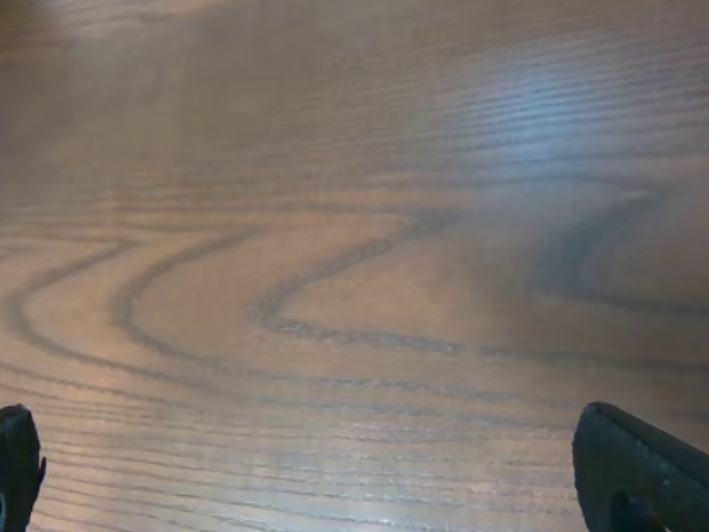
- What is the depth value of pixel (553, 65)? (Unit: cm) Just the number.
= 27
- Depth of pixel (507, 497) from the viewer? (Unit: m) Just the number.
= 0.22
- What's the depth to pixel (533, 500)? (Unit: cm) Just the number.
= 22
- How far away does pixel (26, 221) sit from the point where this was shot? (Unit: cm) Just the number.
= 37
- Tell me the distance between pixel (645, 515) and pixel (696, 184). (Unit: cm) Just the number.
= 20
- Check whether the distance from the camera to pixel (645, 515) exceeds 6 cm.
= Yes.
